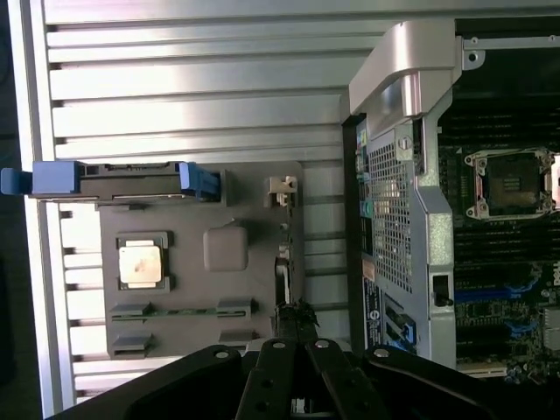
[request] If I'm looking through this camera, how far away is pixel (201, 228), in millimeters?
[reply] Roughly 368 millimeters from the viewpoint.
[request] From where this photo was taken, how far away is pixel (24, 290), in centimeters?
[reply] It's about 129 centimeters away.
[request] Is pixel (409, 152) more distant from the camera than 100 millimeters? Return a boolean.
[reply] True
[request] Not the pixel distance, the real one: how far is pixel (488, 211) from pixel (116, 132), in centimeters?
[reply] Close to 41 centimeters.
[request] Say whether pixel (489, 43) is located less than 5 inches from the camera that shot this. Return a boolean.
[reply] False
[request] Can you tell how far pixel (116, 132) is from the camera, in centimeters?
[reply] I'd estimate 37 centimeters.
